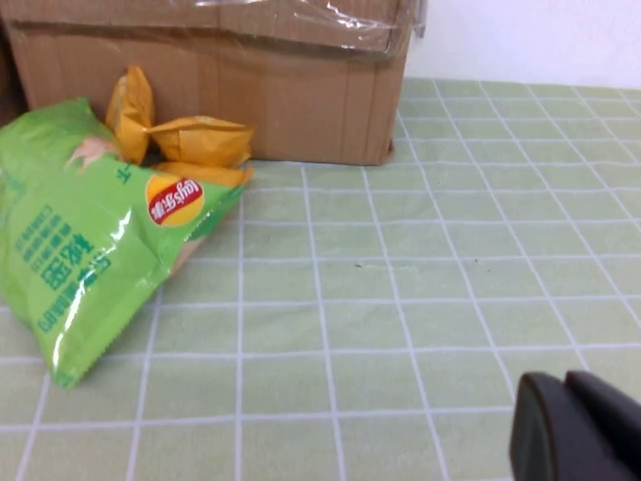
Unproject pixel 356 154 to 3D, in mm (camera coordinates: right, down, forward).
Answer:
(30, -80, 486)

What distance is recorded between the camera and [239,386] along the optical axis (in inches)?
12.54

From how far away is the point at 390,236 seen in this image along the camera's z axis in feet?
1.40

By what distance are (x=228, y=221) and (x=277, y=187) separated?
0.183 feet

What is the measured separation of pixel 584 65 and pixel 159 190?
503 millimetres

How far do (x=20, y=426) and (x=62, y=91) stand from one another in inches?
10.15

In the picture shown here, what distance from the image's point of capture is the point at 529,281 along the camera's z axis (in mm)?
401

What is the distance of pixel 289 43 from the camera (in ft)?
1.37

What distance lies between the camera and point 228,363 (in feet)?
1.08

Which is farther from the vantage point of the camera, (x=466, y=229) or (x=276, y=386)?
(x=466, y=229)

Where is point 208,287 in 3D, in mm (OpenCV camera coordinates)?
(-68, 20, 374)

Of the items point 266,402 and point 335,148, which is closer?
point 266,402

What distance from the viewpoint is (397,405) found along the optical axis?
31.7cm

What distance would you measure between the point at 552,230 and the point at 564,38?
0.28 meters

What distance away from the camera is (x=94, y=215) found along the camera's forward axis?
0.31m

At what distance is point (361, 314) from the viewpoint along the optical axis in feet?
1.20

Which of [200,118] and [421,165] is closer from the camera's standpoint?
[200,118]

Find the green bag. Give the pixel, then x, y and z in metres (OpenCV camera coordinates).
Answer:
(89, 220), at (-0.118, -0.017, 0.314)
